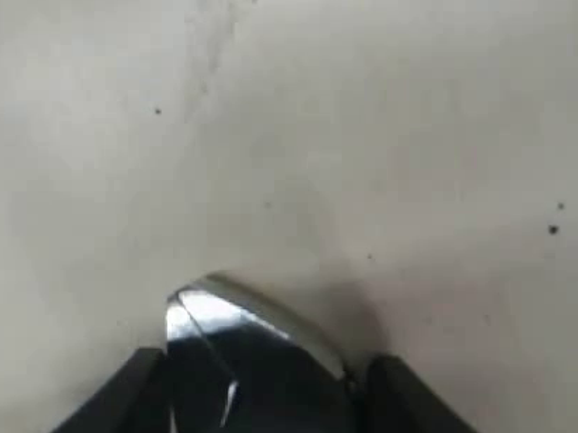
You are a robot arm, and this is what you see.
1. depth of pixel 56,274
about 11.9 cm
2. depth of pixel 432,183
about 11.0 cm
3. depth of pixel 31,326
about 12.2 cm
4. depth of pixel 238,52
about 10.9 cm
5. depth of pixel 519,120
about 10.7 cm
